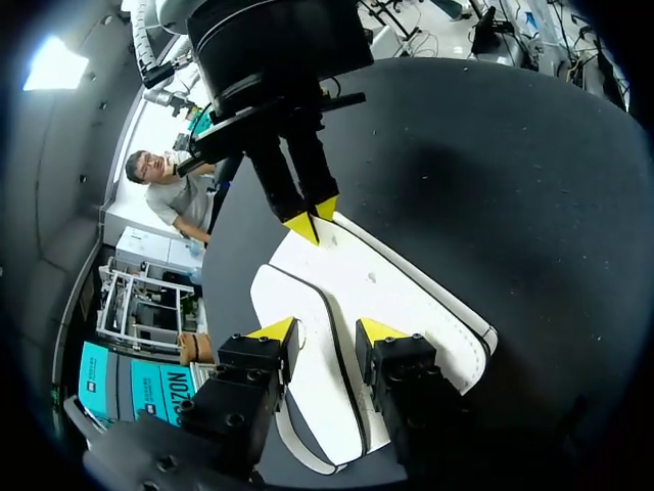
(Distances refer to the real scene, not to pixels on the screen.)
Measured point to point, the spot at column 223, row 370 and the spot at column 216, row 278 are 51 cm apart.
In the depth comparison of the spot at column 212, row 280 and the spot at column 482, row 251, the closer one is the spot at column 482, row 251.
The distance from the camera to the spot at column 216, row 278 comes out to 51 cm.
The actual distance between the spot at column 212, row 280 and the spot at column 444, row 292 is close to 58 cm.
